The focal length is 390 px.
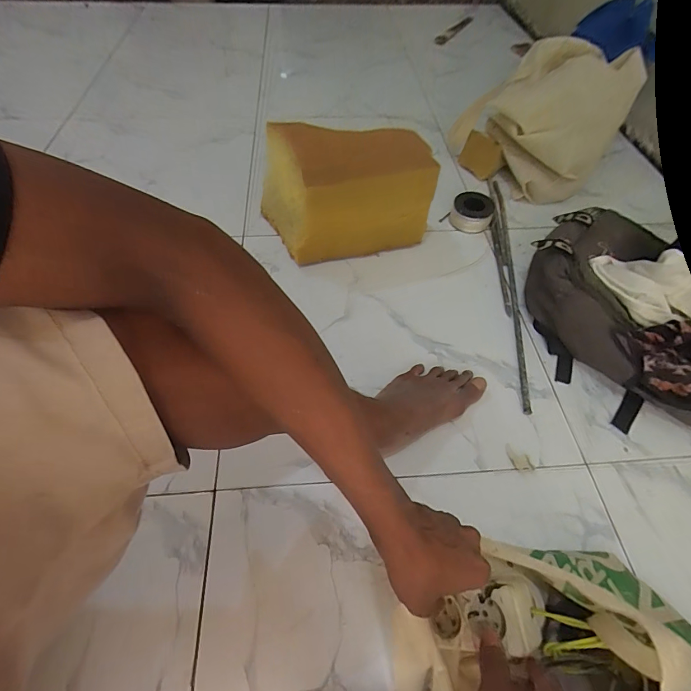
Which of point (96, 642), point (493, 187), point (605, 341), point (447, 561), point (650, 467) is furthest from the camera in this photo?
point (493, 187)

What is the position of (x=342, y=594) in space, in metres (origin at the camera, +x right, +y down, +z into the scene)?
(-0.003, 0.283, 0.439)

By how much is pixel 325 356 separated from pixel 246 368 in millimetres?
57

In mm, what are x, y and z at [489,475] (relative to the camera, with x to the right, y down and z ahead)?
(192, 173, 517)

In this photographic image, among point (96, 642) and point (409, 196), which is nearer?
point (96, 642)

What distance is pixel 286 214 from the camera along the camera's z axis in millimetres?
718

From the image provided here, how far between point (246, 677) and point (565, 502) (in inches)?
16.60

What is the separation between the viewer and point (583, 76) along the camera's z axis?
793mm

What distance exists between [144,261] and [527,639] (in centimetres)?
42.6

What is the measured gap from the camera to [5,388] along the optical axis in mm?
160

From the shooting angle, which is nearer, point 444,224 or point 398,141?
point 398,141

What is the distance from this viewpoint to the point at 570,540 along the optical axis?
47.8 centimetres

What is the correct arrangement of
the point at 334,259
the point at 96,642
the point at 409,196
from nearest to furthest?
the point at 96,642 < the point at 409,196 < the point at 334,259

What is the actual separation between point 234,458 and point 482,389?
0.366 metres

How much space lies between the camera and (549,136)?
77.6 cm

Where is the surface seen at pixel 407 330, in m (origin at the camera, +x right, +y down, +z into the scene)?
(0.105, -0.026, 0.655)

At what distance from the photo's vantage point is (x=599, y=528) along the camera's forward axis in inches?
19.01

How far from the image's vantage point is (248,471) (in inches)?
20.14

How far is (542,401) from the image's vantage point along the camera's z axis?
22.96 inches

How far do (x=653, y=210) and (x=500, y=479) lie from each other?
74.8 centimetres

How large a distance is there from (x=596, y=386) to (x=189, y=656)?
0.635 m

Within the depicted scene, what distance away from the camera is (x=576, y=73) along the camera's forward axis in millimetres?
797

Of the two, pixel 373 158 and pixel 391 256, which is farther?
pixel 391 256
